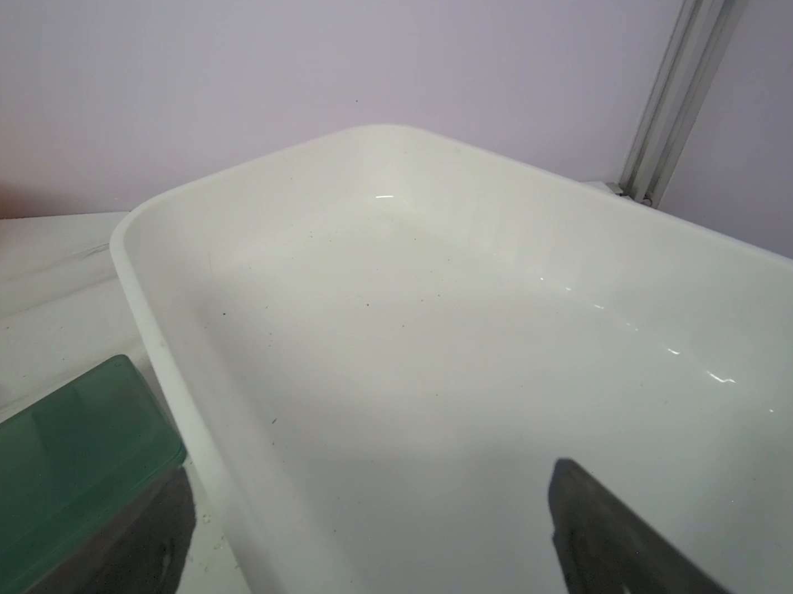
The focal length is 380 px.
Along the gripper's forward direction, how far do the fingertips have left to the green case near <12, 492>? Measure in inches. 2.0 inches.
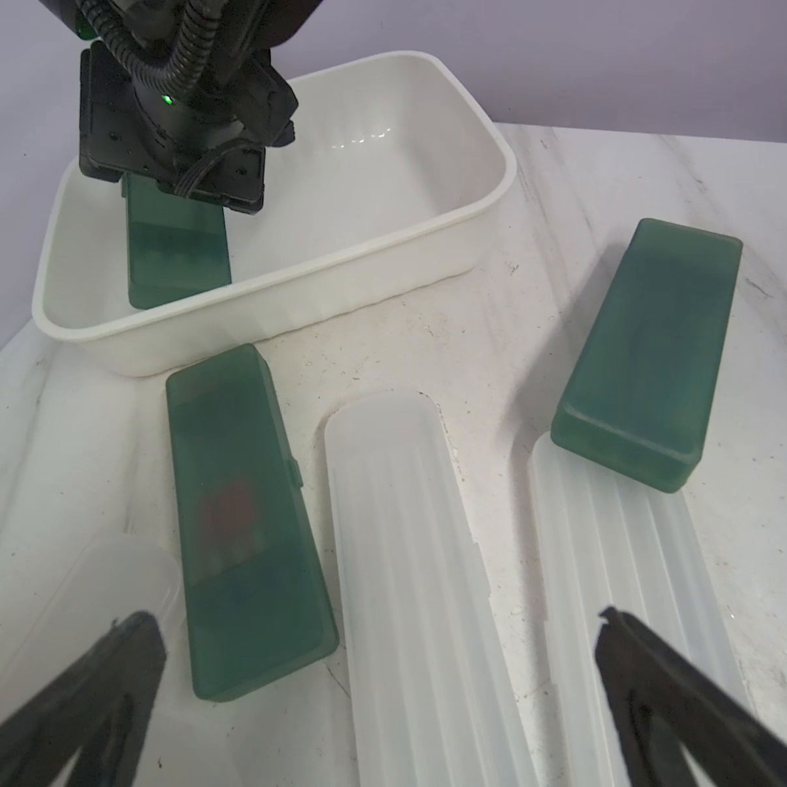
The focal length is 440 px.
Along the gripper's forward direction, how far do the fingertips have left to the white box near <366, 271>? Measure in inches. 10.0 inches.
